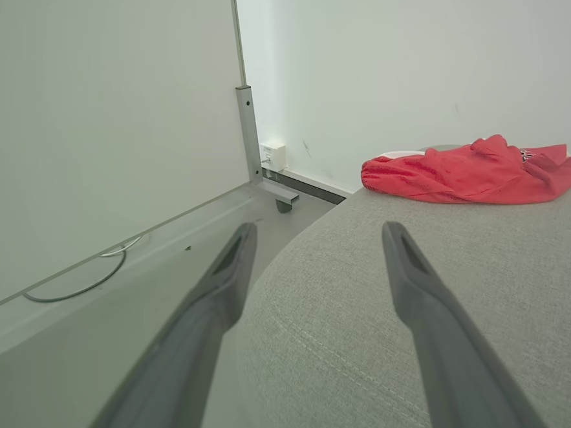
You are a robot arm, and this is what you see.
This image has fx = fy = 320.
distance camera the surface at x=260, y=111 Approx. 1.069m.
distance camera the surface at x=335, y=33 Approx. 0.788m.
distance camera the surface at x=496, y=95 Approx. 0.596m.
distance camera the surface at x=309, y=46 Approx. 0.856m.
